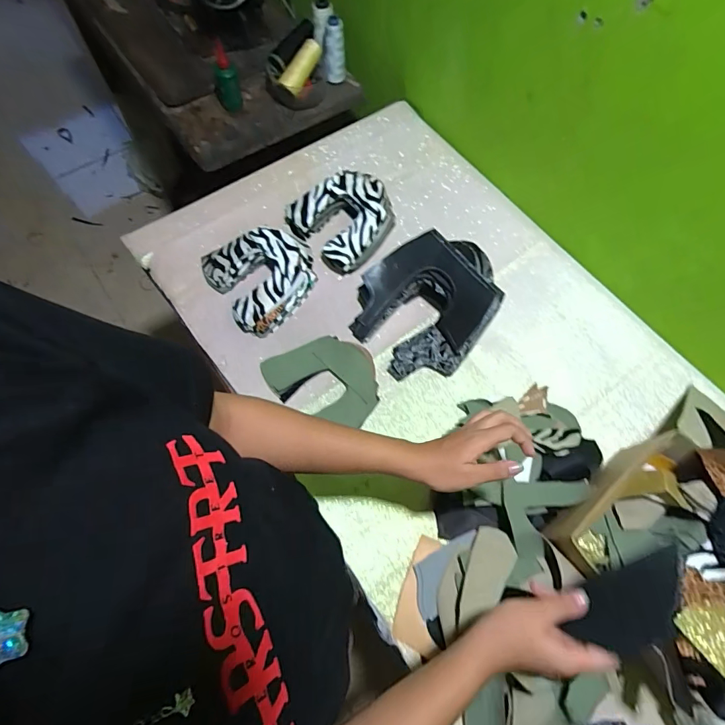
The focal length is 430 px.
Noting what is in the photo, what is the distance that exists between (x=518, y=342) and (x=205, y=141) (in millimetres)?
693

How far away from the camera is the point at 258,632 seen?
21.9cm

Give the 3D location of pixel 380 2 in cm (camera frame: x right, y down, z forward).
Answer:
(3.6, -70.2, 83.5)

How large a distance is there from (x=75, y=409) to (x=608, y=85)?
0.698 meters

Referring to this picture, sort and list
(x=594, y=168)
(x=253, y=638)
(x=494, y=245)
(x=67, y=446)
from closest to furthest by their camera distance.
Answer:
(x=67, y=446)
(x=253, y=638)
(x=594, y=168)
(x=494, y=245)

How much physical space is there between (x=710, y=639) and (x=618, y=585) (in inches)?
6.94

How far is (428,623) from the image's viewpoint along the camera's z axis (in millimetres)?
517

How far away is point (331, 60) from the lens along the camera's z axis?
0.865 metres

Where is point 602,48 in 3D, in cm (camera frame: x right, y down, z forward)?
(30.0, -39.1, 53.3)

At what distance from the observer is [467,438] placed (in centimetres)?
44.7

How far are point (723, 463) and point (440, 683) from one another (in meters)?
0.399

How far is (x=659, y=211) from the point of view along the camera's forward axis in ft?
1.981

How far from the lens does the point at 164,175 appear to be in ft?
5.469

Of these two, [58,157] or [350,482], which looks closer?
[350,482]

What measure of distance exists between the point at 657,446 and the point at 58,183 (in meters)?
2.114

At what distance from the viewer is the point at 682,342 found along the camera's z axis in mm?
669

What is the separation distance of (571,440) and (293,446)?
0.406 m

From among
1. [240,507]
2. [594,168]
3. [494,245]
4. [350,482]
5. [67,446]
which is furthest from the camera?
[494,245]

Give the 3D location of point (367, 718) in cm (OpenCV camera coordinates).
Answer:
(0.4, 29.2, 35.1)

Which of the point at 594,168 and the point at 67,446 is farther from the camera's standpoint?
the point at 594,168

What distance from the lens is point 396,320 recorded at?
0.699 meters

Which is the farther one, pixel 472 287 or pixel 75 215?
pixel 75 215

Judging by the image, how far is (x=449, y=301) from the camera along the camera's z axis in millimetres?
625
